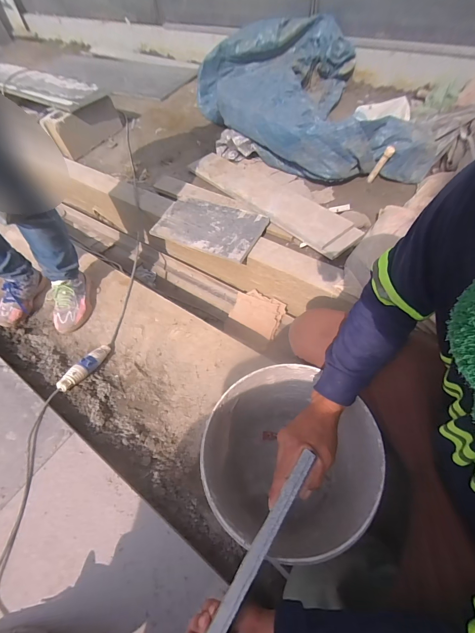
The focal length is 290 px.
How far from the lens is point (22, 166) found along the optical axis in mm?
1480

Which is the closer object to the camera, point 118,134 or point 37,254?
point 37,254

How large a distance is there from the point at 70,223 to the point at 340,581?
1.927 metres

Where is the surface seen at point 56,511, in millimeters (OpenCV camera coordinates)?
(-402, 433, 634)

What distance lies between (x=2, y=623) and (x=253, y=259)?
109.8 centimetres

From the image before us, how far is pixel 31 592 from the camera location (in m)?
0.556

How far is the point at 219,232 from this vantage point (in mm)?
1156

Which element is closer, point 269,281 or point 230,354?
point 230,354

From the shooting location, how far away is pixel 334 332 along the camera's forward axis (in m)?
0.565

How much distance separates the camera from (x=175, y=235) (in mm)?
1170

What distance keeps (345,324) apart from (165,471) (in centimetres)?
56.8

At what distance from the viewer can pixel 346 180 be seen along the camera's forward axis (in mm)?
1286

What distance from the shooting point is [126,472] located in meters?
0.705

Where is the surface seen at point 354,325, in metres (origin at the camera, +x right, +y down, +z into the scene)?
(0.192, 0.015, 0.478)

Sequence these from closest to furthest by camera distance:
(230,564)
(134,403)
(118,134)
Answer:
(230,564) < (134,403) < (118,134)

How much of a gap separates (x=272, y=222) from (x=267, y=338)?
457mm

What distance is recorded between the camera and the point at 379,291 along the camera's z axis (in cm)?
43.2

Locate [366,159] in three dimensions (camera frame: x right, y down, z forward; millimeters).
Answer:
(524, -633, 1202)

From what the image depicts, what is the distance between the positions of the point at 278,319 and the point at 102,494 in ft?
2.585

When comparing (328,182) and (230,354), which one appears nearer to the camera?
(230,354)

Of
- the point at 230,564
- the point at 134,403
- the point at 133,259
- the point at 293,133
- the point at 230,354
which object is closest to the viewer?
the point at 230,564

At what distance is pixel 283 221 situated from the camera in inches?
44.64

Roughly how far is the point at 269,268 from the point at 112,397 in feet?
2.232
